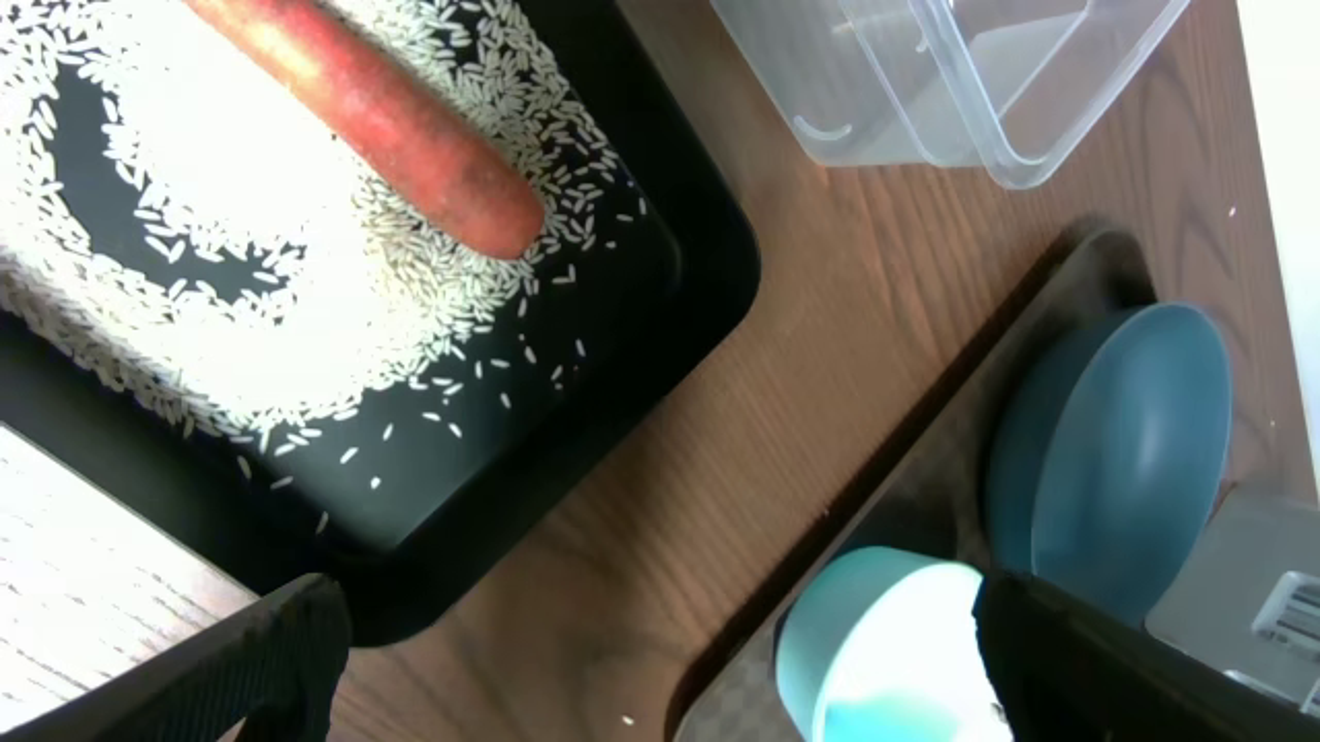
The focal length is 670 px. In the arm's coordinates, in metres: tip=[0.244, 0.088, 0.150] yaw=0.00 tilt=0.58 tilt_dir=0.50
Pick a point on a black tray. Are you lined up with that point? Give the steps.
Black tray: pixel (409, 553)
Going straight down, the gripper lands at: (435, 393)
Offset right in the image ≈ -0.013 m
Offset up in the image ≈ -0.055 m
Image right, in the arm's axes = (cos(yaw), sin(yaw)) = (cos(0.00), sin(0.00)) = (1.000, 0.000)
Image up, in the arm's axes = (-sin(yaw), cos(yaw)) = (0.000, 1.000)
Move = offset right × image right + offset up × image up = -0.013 × (1.000, 0.000) + (-0.055) × (0.000, 1.000) = (-0.013, -0.055) m
Target = tip + move = (0.244, 0.088) + (-0.013, -0.055) = (0.231, 0.033) m
Length of the move = √((-0.013)² + (-0.055)²) = 0.057 m
Lined up (within 0.02 m)? 0.057 ≥ 0.02, so no
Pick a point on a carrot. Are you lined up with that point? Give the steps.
Carrot: pixel (434, 157)
Going straight down, the gripper lands at: (435, 393)
Offset right in the image ≈ -0.003 m
Offset up in the image ≈ 0.075 m
Image right, in the arm's axes = (cos(yaw), sin(yaw)) = (cos(0.00), sin(0.00)) = (1.000, 0.000)
Image up, in the arm's axes = (-sin(yaw), cos(yaw)) = (0.000, 1.000)
Move = offset right × image right + offset up × image up = -0.003 × (1.000, 0.000) + 0.075 × (0.000, 1.000) = (-0.003, 0.075) m
Target = tip + move = (0.244, 0.088) + (-0.003, 0.075) = (0.241, 0.163) m
Length of the move = √((-0.003)² + 0.075²) = 0.075 m
Lined up (within 0.02 m)? 0.075 ≥ 0.02, so no
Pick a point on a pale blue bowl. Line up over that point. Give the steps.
Pale blue bowl: pixel (1110, 440)
Going straight down, the gripper lands at: (435, 393)
Offset right in the image ≈ 0.416 m
Offset up in the image ≈ -0.071 m
Image right, in the arm's axes = (cos(yaw), sin(yaw)) = (cos(0.00), sin(0.00)) = (1.000, 0.000)
Image up, in the arm's axes = (-sin(yaw), cos(yaw)) = (0.000, 1.000)
Move = offset right × image right + offset up × image up = 0.416 × (1.000, 0.000) + (-0.071) × (0.000, 1.000) = (0.416, -0.071) m
Target = tip + move = (0.244, 0.088) + (0.416, -0.071) = (0.660, 0.017) m
Length of the move = √(0.416² + (-0.071)²) = 0.422 m
Lined up before the move (within 0.02 m)? 0.422 ≥ 0.02, so no
